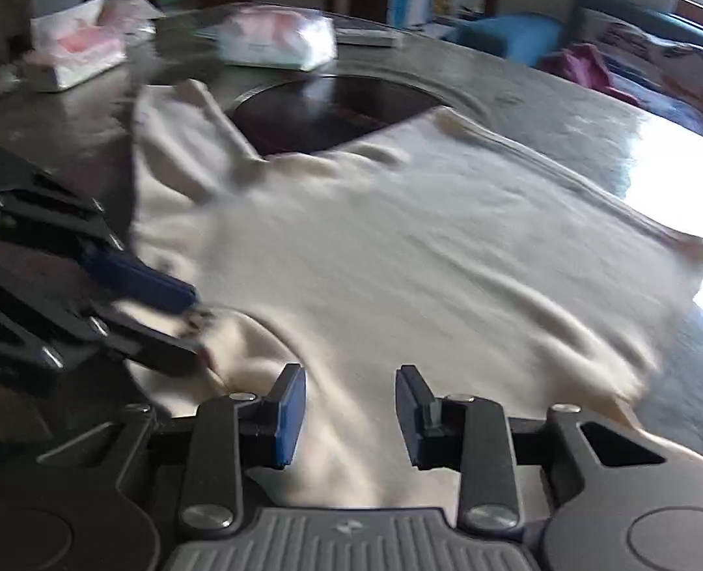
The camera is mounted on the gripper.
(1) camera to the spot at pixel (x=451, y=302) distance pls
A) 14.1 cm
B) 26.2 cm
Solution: B
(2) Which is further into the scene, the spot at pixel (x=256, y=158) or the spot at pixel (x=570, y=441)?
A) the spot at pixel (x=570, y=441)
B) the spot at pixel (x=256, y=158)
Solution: B
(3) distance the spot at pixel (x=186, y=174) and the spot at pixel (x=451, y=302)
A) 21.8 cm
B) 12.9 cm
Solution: A
